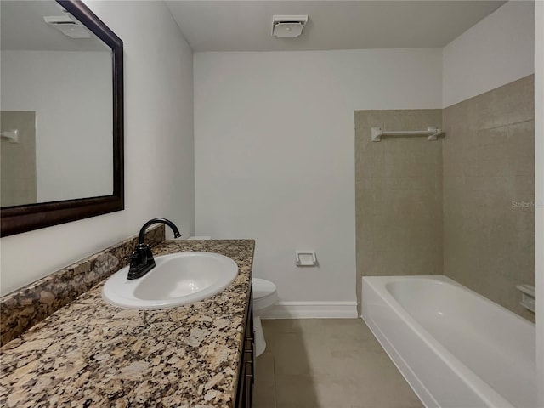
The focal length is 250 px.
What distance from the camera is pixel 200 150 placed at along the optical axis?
2287 mm

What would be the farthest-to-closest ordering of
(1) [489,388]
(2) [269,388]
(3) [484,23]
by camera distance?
1. (3) [484,23]
2. (2) [269,388]
3. (1) [489,388]

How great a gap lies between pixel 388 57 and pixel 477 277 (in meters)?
2.01

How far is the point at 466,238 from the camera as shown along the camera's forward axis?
202 centimetres

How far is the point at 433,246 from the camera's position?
2295mm

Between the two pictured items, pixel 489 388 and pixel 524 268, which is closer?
pixel 489 388

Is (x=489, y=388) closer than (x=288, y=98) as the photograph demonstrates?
Yes

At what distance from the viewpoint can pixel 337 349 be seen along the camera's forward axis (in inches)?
73.1

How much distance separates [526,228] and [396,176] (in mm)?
951

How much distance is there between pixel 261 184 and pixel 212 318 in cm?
173

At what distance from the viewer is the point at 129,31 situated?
1.21m

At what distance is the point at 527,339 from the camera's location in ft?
4.95

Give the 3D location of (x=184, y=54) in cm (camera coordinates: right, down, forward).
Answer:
(-72, -124, 205)

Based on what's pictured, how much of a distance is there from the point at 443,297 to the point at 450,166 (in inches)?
45.0

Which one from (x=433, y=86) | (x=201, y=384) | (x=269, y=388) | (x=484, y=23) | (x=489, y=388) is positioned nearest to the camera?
(x=201, y=384)

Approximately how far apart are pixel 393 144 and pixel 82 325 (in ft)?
8.04

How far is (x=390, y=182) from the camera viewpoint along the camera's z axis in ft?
7.50

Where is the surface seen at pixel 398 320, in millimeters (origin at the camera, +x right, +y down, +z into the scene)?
(859, 789, 1676)

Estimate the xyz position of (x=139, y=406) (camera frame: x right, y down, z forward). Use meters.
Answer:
(-0.21, 0.32, 0.39)

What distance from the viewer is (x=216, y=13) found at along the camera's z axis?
174 cm

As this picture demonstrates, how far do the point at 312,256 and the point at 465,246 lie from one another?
126cm

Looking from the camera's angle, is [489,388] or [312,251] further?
[312,251]

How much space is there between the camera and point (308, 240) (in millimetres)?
2316
